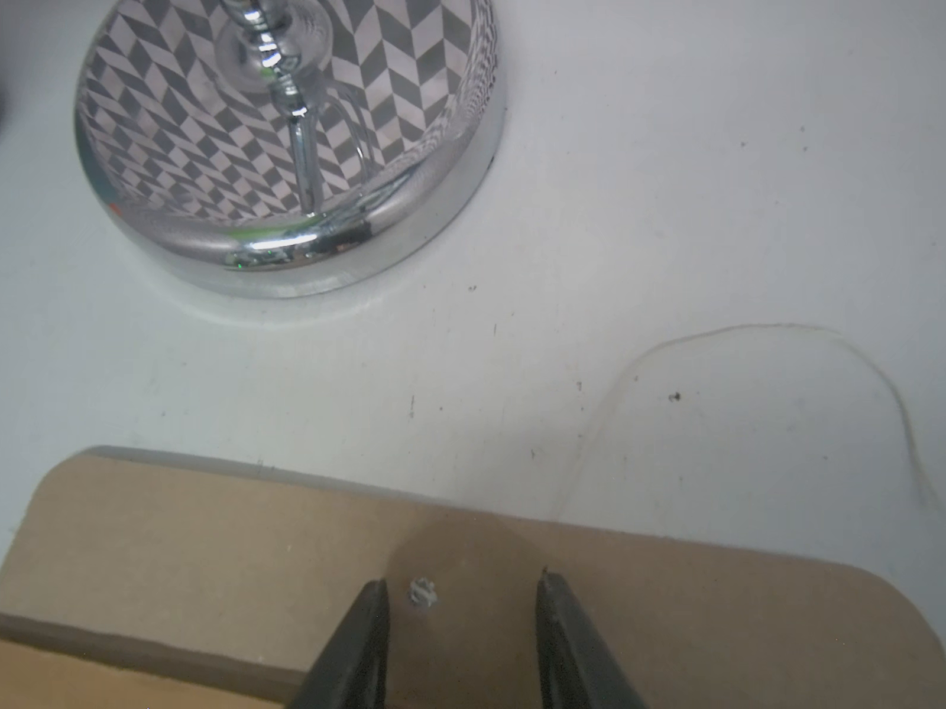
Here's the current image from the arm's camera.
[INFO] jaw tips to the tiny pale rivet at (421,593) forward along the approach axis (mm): 7
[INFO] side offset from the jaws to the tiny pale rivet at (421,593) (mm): 7 left
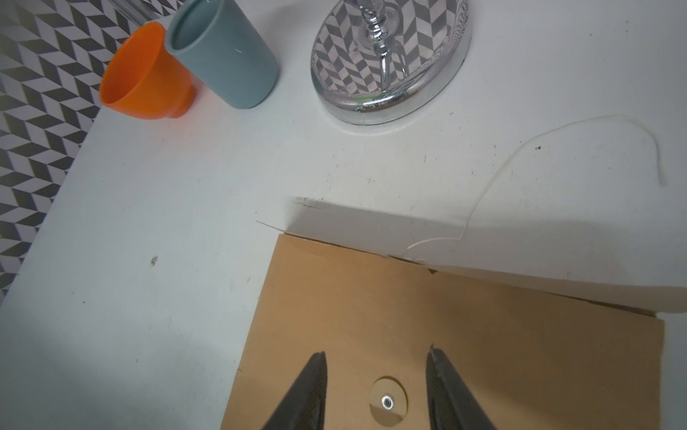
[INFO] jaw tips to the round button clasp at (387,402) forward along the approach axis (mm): 22
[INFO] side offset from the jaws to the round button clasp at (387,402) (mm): 13 right
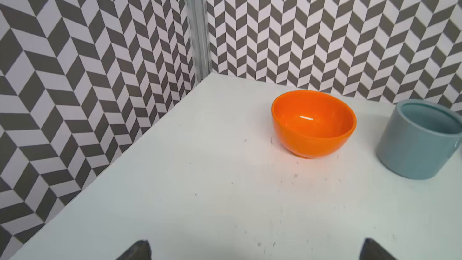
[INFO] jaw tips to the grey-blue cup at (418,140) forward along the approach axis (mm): 159
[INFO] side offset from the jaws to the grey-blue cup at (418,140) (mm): 219 right
